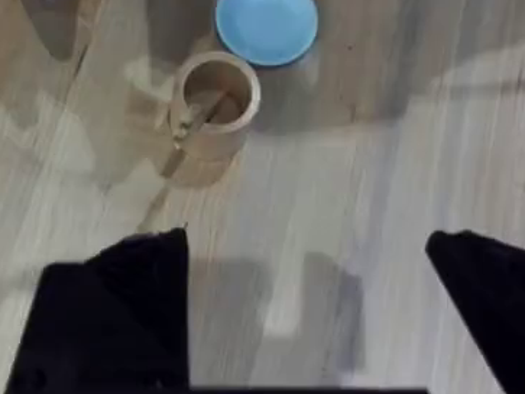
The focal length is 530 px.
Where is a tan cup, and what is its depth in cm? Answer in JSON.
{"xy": [217, 89], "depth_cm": 37.5}
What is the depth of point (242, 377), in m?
0.358
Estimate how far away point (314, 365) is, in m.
0.362
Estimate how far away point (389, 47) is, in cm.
41.8
